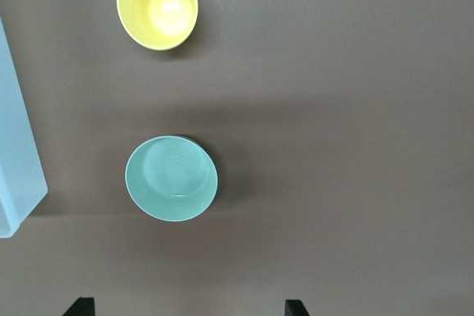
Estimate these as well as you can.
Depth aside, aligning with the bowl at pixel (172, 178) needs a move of 4.8 cm left and 4.2 cm up.
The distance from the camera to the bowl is 47.3 cm.
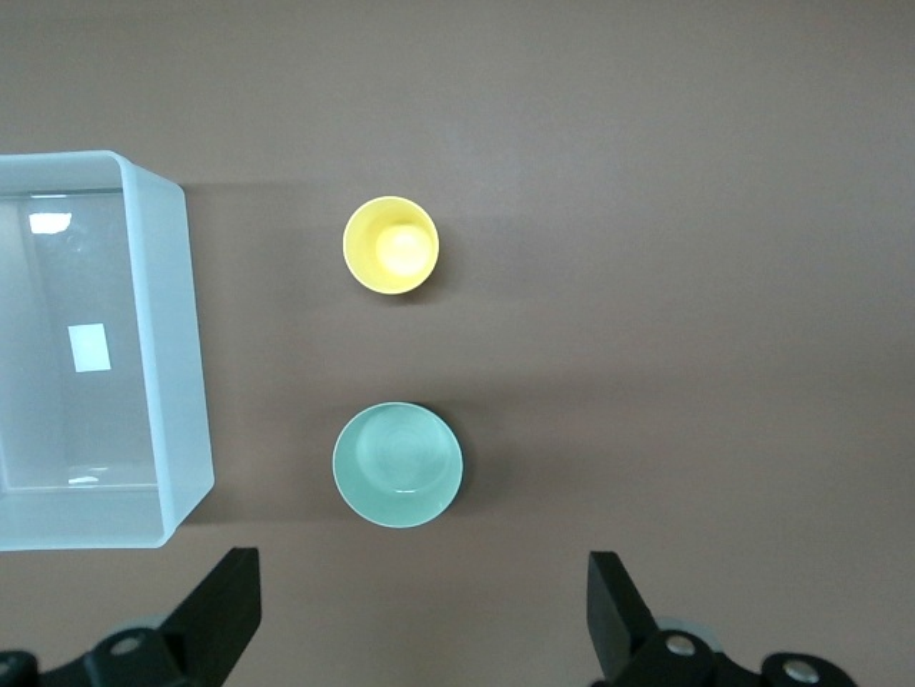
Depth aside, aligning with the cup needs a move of 5.7 cm left and 12.8 cm up.
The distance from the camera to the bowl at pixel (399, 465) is 56.3 cm.
